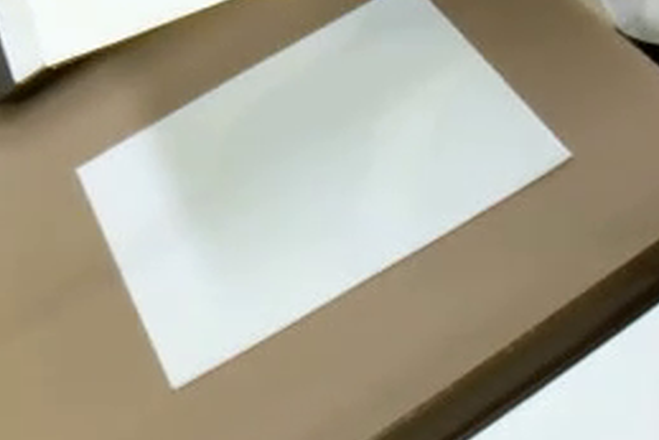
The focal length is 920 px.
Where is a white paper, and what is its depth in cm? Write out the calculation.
Position in the image: (377, 136)
Edges: (125, 279), (489, 69)
Size in the image = sqrt((489 - 125)^2 + (279 - 69)^2) = 420 px
Actual size ≈ 29.0 cm
Distance = focal length * actual size / size in the image = 920 * 29.0 / 420 = 63.5 cm
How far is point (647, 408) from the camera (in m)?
0.483
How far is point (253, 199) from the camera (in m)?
0.619
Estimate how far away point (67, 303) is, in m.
0.613
